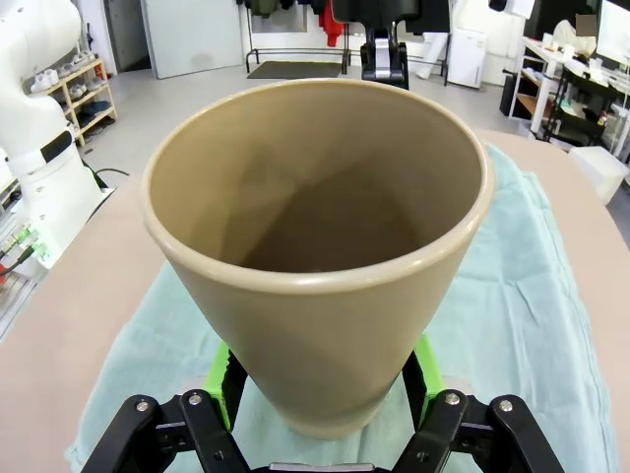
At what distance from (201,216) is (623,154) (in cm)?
300.3

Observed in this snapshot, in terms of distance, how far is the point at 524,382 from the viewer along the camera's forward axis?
0.594ft

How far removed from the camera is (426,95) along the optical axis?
2891mm

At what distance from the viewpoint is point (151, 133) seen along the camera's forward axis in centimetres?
244.2

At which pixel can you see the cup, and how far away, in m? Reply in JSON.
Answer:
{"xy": [315, 247], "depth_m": 0.141}

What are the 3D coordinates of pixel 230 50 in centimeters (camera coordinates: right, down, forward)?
(-97.7, -213.6, 344.8)

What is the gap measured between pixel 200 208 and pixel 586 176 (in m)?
0.50

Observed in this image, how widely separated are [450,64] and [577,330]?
3.47 m

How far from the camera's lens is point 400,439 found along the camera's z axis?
167 millimetres

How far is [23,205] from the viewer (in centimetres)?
42.5

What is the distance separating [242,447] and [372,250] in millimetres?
128

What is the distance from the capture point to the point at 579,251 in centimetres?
28.4

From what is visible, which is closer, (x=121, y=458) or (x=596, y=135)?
(x=121, y=458)

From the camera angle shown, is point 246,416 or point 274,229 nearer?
point 274,229

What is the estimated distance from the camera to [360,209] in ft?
0.41

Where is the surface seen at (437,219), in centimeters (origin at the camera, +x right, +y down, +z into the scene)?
(3.4, -0.7, 9.9)

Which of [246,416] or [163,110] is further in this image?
[163,110]

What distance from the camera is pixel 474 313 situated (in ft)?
0.74
